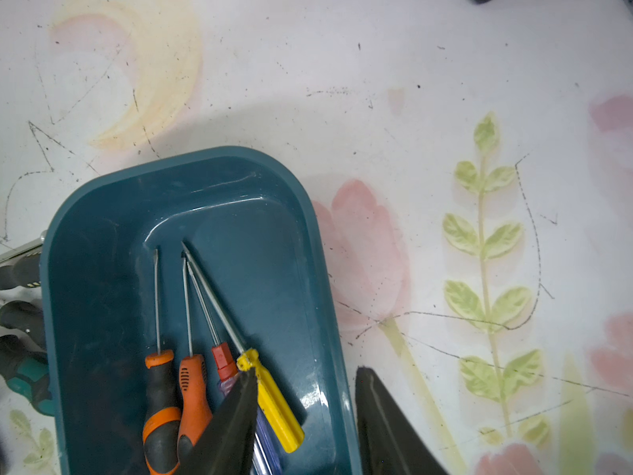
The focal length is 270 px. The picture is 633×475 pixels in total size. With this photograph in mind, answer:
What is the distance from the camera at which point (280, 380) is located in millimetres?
202

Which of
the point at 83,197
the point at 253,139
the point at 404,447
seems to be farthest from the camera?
the point at 253,139

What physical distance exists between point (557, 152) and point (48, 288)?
34.0 cm

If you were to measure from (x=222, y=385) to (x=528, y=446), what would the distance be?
0.215 metres

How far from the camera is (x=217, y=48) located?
0.216m

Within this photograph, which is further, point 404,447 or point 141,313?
point 141,313

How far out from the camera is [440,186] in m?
0.200

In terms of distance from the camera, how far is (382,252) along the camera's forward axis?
0.201 m

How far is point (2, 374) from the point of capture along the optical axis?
0.194 meters

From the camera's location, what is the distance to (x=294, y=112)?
0.209 meters

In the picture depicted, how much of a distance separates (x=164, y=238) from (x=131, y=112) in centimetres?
10.8

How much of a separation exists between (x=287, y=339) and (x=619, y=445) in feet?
0.748

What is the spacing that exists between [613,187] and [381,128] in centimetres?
16.1

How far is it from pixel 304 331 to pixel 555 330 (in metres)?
0.173

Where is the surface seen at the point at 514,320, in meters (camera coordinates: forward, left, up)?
(0.194, -0.137, -0.054)

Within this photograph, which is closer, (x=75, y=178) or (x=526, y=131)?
(x=526, y=131)

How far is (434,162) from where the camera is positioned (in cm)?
20.0

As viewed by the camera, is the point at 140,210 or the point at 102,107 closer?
the point at 140,210

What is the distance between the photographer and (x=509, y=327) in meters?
0.194

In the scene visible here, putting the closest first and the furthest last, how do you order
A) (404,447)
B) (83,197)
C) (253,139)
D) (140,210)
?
1. (404,447)
2. (83,197)
3. (140,210)
4. (253,139)

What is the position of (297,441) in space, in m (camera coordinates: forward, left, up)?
(0.186, 0.014, -0.132)

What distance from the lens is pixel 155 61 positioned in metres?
0.220

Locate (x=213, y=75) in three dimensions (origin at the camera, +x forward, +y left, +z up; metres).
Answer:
(0.216, 0.086, 0.126)
